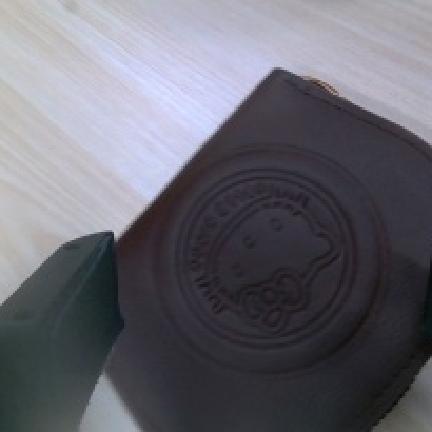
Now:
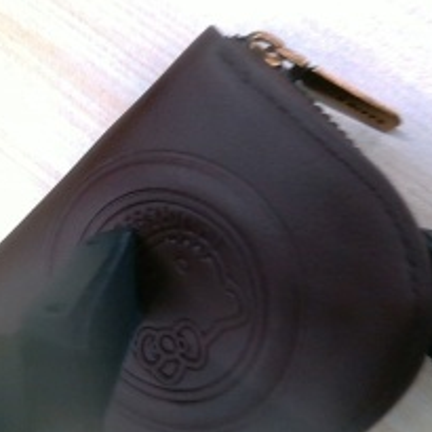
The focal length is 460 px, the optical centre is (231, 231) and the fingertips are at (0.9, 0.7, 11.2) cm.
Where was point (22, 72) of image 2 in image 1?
[118, 117]
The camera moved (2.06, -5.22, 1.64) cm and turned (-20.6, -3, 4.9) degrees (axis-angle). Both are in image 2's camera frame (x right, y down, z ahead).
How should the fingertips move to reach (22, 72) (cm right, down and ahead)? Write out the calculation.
Match in image 1: (118, 117)
Lens distortion: small
Corrected for the turn = (118, 117) rotated by (20.6, 3, -4.9) degrees = (108, -70)
Parallax in y = -70 - 72 = -142 px
Pixels from centre = -70 - 231 = -301 px
Depth = (focal length * move down - pixels from centre * move ahead) / parallax = (460 * (-5.22) - (-301) * 1.64) / (-142) = (-2401.2 - (-493.64)) / (-142) = -1907.56 / (-142) = 13.4 cm
Right of the camera = (x - centre x) * depth / focal length = (22 - 231) * 13.4 / 460 = -6.1 cm
Down from the camera = (y - centre y) * depth / focal length = (72 - 231) * 13.4 / 460 = -4.6 cm
Offset = (right, down, depth) - fingertips = (-6.1, -4.6, 13.4) - (0.9, 0.7, 11.2) = (-7.0, -5.3, 2.2) cm
Would the fingertips close on that exact spot? no
